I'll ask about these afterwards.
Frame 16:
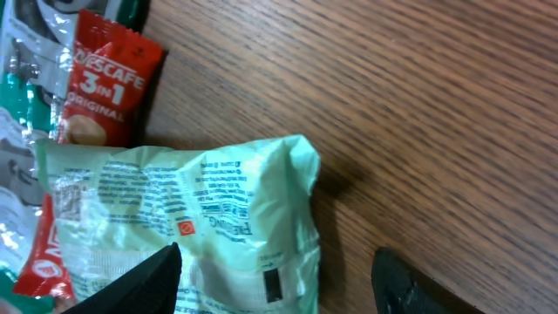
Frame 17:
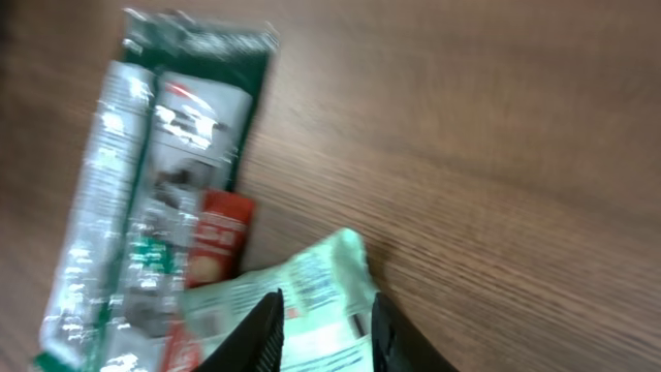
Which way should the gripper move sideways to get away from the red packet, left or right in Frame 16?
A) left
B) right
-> B) right
